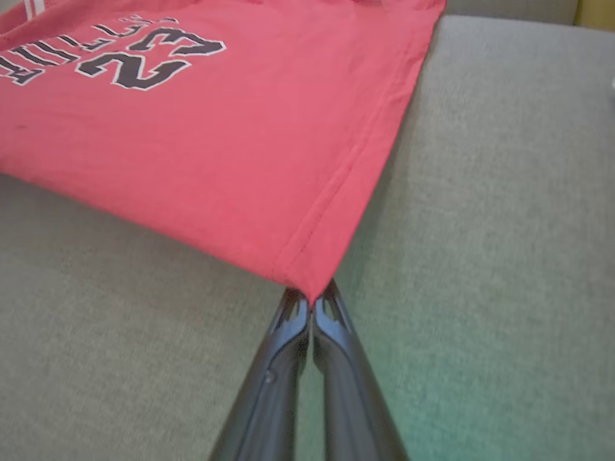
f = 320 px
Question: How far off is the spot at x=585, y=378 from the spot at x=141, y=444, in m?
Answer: 0.180 metres.

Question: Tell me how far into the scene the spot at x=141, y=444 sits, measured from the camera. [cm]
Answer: 12.5 centimetres.

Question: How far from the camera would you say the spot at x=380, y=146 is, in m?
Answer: 0.165 metres.

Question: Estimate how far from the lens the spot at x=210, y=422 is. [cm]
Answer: 12.3 centimetres.

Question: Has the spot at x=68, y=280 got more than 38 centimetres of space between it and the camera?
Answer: Nope.

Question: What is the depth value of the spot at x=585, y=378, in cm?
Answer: 11.0 centimetres.

